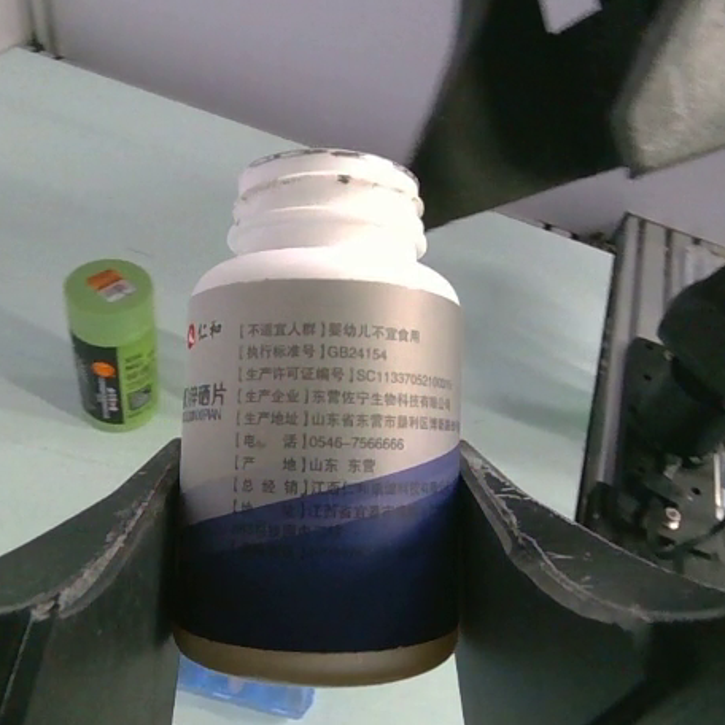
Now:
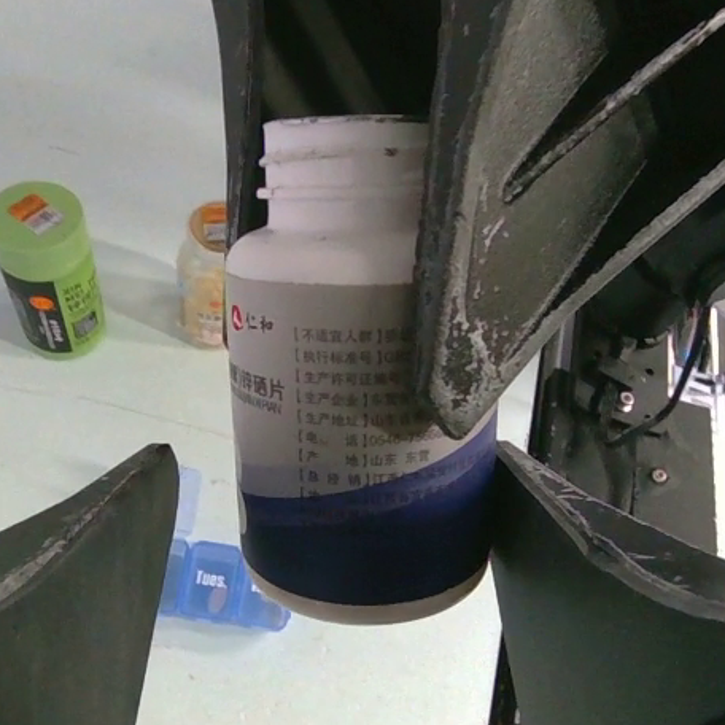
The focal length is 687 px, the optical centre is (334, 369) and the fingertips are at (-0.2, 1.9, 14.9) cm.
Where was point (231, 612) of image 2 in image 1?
[251, 692]
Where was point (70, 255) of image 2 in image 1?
[135, 324]
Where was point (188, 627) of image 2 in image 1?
[206, 706]
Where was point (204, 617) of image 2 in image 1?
[223, 695]
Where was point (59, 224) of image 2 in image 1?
[129, 296]
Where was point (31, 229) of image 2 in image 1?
[104, 298]
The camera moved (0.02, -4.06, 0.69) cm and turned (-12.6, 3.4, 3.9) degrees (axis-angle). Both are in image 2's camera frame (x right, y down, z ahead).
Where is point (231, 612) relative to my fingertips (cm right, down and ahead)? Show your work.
Same point in image 1: (251, 692)
Lens distortion: small
Without the rotation = (251, 692) rotated by (12.6, -3.4, -3.9) degrees = (233, 530)
Disparity in y = 530 − 612 = -82 px
Pixels from centre = 530 − 369 = 161 px
Depth = (focal length × move down − pixels from centre × move ahead) / disparity = (687 × (-4.06) − 161 × 0.69) / (-82) = (-2789.22 − 111.09) / (-82) = -2900.31 / (-82) = 35.4 cm
Right of the camera = (x − centre x) × depth / focal length = (231 − 334) × 35.4 / 687 = -5.3 cm
Down from the camera = (y − centre y) × depth / focal length = (612 − 369) × 35.4 / 687 = 12.5 cm
From the fingertips = (right, down, depth) − fingertips = (-5.3, 12.5, 35.4) − (-0.2, 1.9, 14.9) = (-5.1, 10.6, 20.5) cm
Would closing now pinch that exact spot? no
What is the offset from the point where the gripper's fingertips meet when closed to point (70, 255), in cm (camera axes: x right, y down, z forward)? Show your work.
Same point in image 1: (135, 324)
Lens distortion: small
Without the rotation = (135, 324) rotated by (12.6, -3.4, -3.9) degrees = (73, 181)
Disparity in y = 181 − 255 = -74 px
Pixels from centre = 181 − 369 = -188 px
Depth = (focal length × move down − pixels from centre × move ahead) / disparity = (687 × (-4.06) − (-188) × 0.69) / (-74) = (-2789.22 − (-129.72)) / (-74) = -2659.5 / (-74) = 35.9 cm
Right of the camera = (x − centre x) × depth / focal length = (70 − 334) × 35.9 / 687 = -13.8 cm
Down from the camera = (y − centre y) × depth / focal length = (255 − 369) × 35.9 / 687 = -6.0 cm
From the fingertips = (right, down, depth) − fingertips = (-13.8, -6.0, 35.9) − (-0.2, 1.9, 14.9) = (-13.6, -7.9, 21.0) cm
Would closing now pinch that exact spot? no
